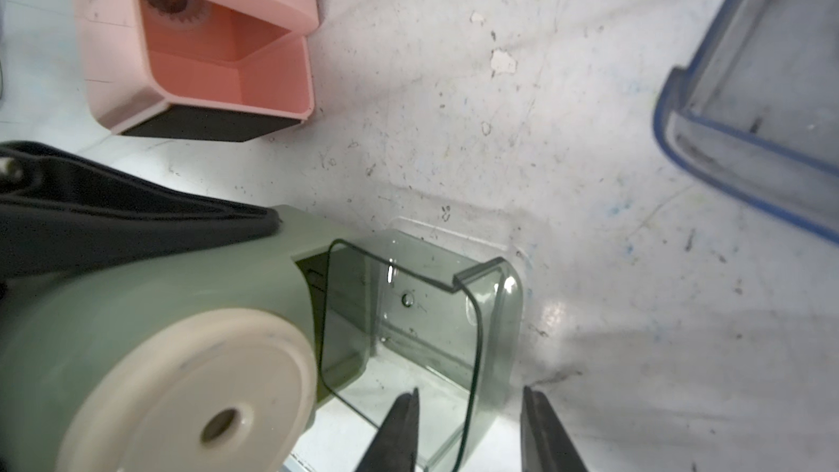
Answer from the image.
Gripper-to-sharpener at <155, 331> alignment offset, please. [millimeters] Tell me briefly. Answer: Correction is 67 mm to the left and 32 mm up.
